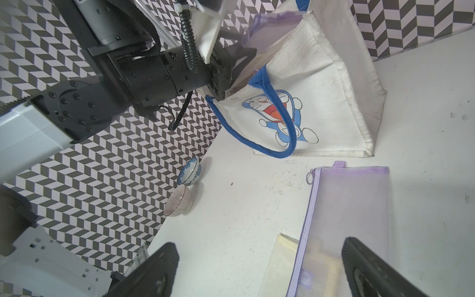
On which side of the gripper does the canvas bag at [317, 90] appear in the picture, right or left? right
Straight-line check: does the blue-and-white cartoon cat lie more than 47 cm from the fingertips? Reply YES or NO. NO
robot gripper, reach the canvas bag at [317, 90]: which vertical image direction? up
